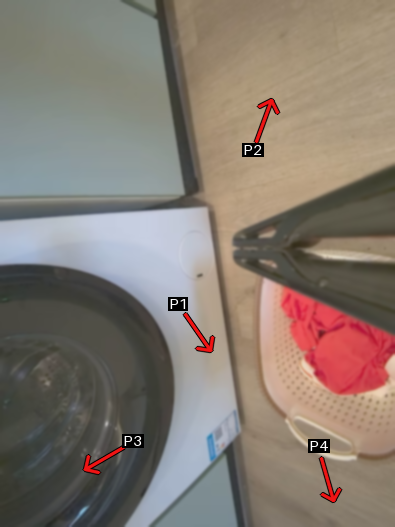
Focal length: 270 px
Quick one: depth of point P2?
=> 521 millimeters
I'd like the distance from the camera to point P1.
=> 649 millimeters
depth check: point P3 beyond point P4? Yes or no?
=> no
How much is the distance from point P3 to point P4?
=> 546 millimeters
